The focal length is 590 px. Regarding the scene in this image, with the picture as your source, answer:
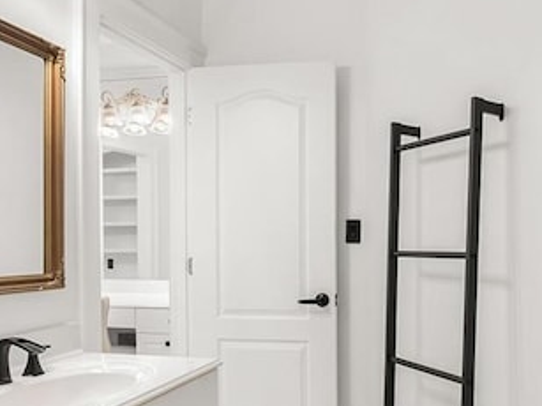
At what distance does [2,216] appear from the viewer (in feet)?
6.38

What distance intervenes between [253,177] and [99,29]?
93cm

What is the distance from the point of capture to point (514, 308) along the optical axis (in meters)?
1.95

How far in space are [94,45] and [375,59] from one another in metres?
1.24

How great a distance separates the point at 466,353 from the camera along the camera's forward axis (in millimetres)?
1957

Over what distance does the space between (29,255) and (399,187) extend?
57.5 inches

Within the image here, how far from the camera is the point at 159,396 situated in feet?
5.32

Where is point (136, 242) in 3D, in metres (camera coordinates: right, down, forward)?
(-0.95, 0.30, 4.53)

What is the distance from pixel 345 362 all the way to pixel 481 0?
1.75 metres

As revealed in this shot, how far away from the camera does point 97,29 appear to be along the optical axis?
2412 millimetres

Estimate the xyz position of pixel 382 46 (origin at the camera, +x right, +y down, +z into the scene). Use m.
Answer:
(0.53, -0.73, 2.80)

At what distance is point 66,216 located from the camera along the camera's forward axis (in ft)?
7.25

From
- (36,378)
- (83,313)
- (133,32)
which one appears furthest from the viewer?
(133,32)

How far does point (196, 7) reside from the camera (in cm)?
323

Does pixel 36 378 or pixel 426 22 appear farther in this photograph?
pixel 426 22

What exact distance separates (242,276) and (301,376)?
57 centimetres

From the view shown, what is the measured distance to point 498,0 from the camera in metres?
2.12

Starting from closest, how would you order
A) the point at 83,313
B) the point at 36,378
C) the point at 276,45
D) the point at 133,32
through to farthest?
the point at 36,378 → the point at 83,313 → the point at 133,32 → the point at 276,45

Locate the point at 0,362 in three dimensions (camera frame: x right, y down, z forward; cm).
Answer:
(-73, 45, 173)

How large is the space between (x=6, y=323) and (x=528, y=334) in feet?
5.48

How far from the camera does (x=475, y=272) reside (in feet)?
6.50

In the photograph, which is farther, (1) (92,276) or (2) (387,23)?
(2) (387,23)
